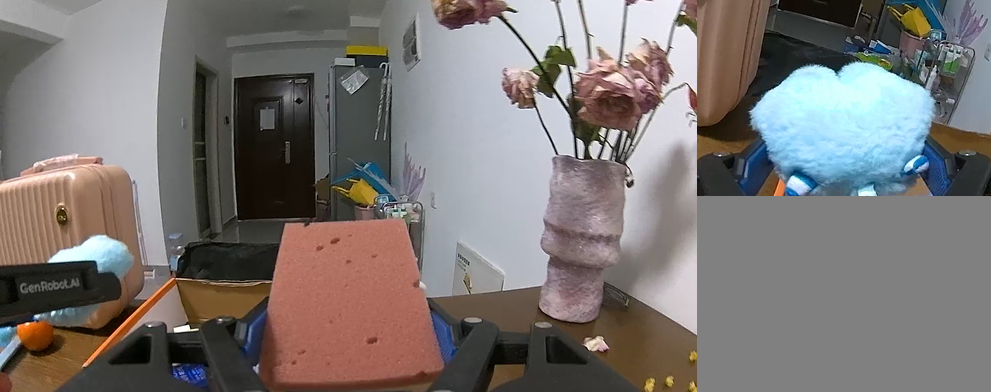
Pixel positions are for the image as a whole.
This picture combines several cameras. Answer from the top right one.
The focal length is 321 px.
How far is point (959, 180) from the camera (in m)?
0.085
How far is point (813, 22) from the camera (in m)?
4.496
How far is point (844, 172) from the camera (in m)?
0.119
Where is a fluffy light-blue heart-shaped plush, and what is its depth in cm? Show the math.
Location: (844, 121)
Edges: (759, 137), (929, 134)
Size in pixels = √((929 - 759)² + (137 - 134)²) = 170 px
Real size ≈ 7.2 cm
Depth = focal length · real size / size in pixels = 321 · 7.2 / 170 = 13.6 cm
